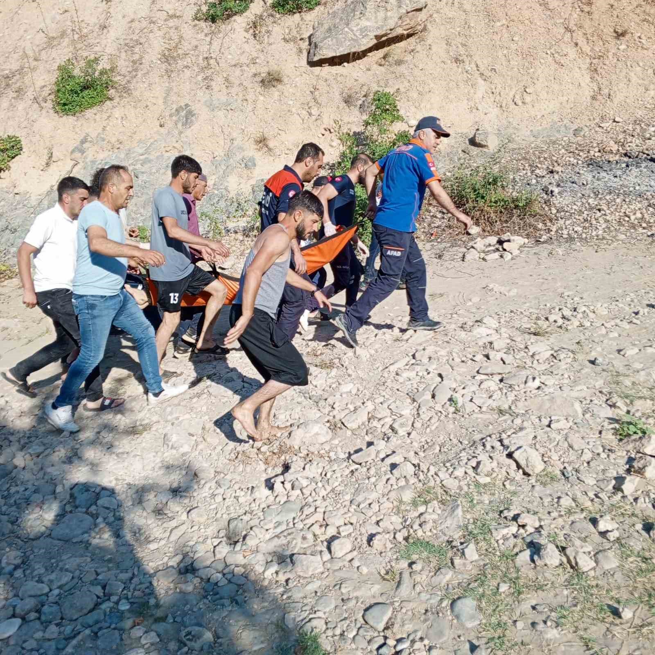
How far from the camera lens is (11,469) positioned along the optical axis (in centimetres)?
434

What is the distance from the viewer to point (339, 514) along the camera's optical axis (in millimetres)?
3531

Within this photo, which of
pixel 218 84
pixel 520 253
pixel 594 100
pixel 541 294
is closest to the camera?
pixel 541 294

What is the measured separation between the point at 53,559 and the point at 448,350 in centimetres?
324

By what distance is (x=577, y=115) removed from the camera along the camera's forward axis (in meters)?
9.69

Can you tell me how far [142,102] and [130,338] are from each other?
739cm

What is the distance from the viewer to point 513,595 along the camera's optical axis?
2891mm

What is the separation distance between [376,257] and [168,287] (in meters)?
3.08

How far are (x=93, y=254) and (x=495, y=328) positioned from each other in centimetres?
334

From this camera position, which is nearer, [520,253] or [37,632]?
[37,632]

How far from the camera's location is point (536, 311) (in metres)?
5.67

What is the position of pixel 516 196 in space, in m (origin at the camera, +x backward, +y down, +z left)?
(-8.02, -1.72, -2.48)

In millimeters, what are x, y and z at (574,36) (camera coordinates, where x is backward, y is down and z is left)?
(-10492, -4983, -4226)

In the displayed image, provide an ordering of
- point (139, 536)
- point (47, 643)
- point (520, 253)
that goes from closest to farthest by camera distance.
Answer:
point (47, 643) < point (139, 536) < point (520, 253)

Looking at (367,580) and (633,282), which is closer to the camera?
(367,580)

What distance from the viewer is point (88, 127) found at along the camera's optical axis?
38.7ft

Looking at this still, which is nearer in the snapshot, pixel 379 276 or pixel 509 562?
pixel 509 562

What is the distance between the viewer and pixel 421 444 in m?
4.05

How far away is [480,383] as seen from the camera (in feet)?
14.9

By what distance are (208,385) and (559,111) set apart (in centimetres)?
781

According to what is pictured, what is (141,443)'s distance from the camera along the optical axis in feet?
14.6

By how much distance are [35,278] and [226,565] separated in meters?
2.69

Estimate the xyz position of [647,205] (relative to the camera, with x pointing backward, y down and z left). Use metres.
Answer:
(-7.57, -1.50, -3.96)
